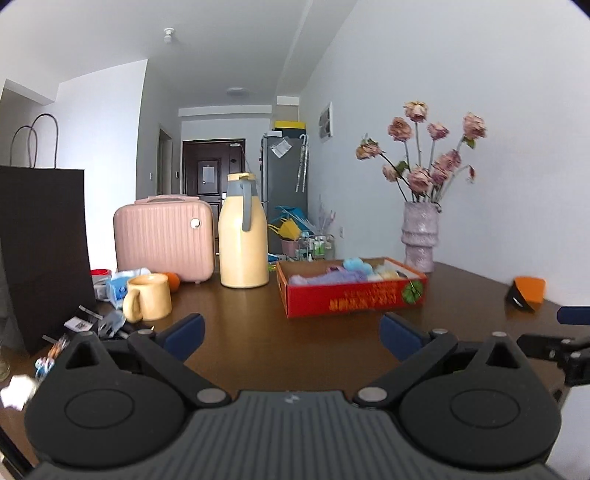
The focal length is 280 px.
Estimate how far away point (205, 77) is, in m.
3.053
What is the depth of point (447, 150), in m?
0.957
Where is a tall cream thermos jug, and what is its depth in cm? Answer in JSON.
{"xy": [242, 219], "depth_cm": 69.3}
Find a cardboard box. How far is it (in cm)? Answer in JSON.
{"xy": [302, 300], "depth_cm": 54.3}
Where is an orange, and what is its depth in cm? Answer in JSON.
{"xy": [175, 279], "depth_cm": 69.0}
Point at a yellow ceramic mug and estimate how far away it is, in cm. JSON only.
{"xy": [148, 300], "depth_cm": 50.1}
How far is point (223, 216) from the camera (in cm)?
73.5
